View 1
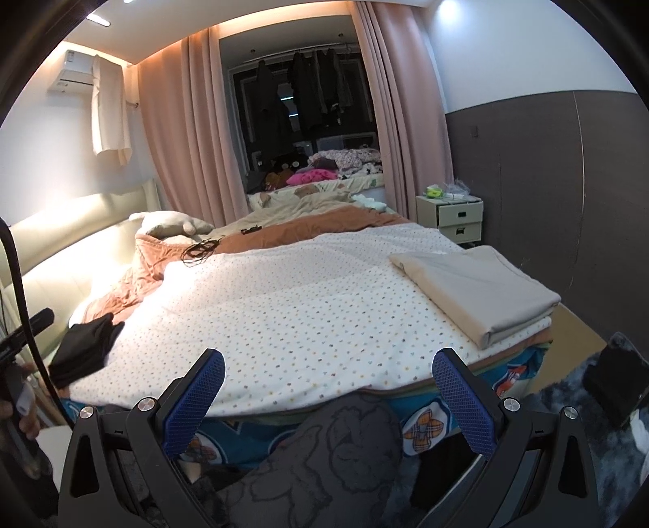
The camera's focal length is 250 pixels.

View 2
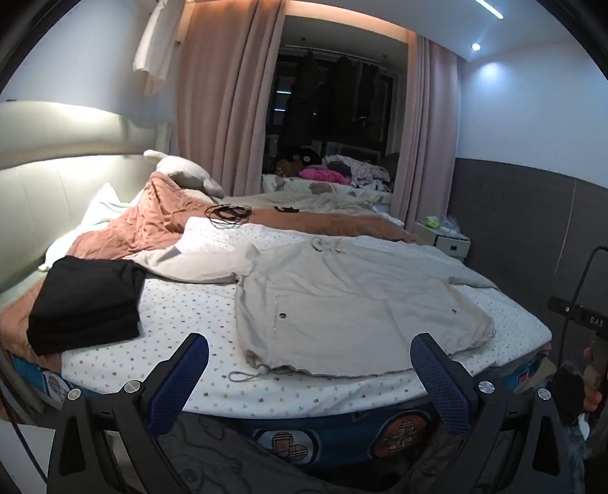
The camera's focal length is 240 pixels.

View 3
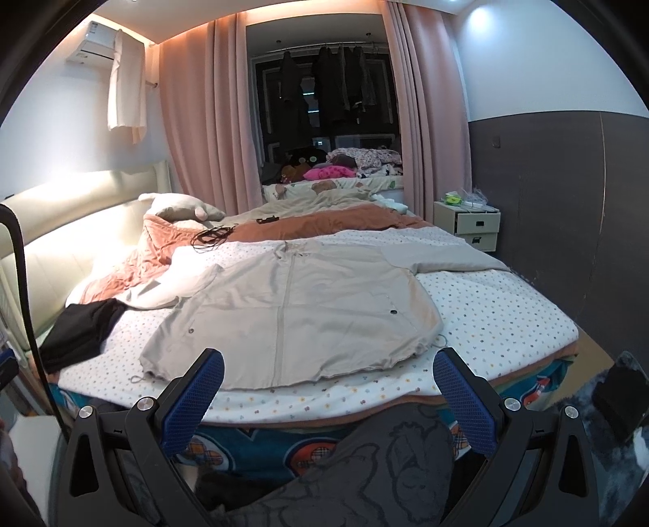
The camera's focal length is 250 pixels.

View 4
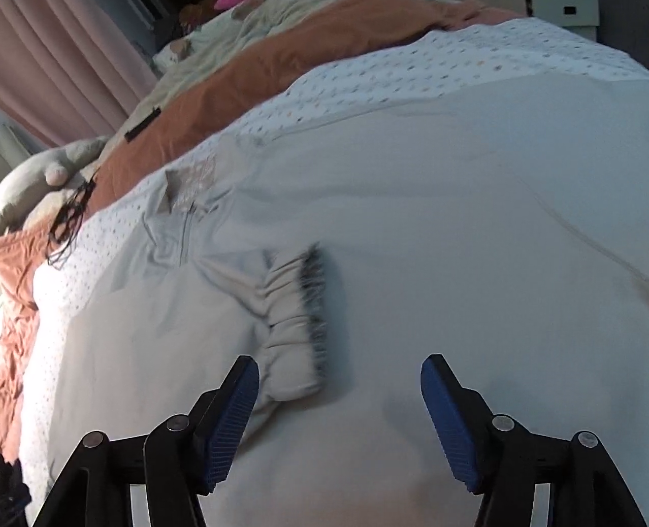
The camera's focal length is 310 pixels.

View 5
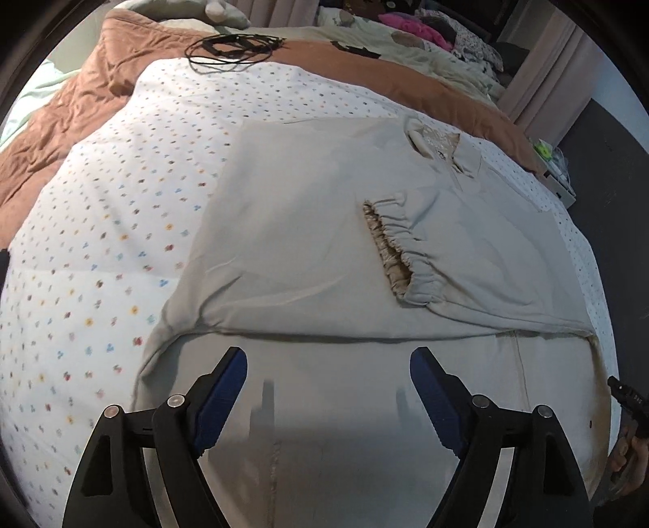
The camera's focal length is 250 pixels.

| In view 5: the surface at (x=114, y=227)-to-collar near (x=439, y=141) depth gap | 0.21 meters |
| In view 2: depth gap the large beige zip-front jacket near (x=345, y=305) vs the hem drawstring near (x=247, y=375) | 0.21 meters |
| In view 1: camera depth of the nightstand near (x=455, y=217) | 1.60 meters |
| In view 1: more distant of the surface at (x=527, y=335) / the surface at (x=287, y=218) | the surface at (x=287, y=218) |
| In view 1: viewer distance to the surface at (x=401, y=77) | 1.47 meters |
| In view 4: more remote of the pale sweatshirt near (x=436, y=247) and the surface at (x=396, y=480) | the pale sweatshirt near (x=436, y=247) |
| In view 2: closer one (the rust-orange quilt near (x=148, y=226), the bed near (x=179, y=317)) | the bed |
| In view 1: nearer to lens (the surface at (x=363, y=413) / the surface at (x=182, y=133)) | the surface at (x=363, y=413) |
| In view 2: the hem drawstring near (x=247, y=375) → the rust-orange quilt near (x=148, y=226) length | 0.93 meters |
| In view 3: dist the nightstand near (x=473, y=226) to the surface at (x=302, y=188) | 1.35 meters |
